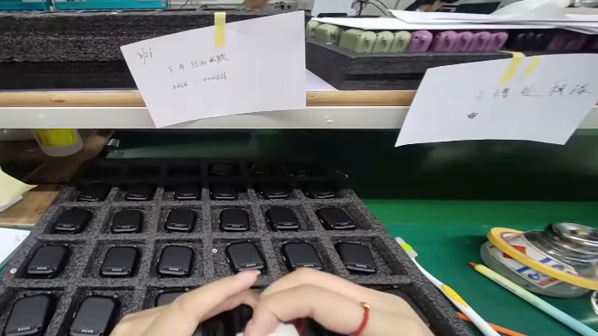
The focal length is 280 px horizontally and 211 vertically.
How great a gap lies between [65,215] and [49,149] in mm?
214

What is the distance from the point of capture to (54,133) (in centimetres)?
38.4

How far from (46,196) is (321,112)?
1.381 ft

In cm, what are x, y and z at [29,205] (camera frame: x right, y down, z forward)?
(-38.5, 7.9, 31.0)

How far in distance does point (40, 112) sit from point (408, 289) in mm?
434

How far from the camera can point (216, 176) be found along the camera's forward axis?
1.435ft

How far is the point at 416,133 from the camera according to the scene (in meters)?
0.32

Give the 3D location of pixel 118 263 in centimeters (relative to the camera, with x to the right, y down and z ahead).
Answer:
(-18.8, 14.0, 26.3)

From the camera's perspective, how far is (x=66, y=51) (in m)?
0.17

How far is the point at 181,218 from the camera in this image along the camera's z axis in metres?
0.34

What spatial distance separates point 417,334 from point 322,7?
2.63m

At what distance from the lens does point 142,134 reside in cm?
60.9

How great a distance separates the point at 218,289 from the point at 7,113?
0.918 ft

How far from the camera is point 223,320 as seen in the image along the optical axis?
17.0 centimetres

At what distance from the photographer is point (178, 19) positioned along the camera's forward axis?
0.18 metres

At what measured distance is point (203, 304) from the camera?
0.15m

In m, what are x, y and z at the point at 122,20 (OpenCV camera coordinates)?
(-0.124, -0.145, 0.169)

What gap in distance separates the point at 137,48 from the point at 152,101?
0.185 ft
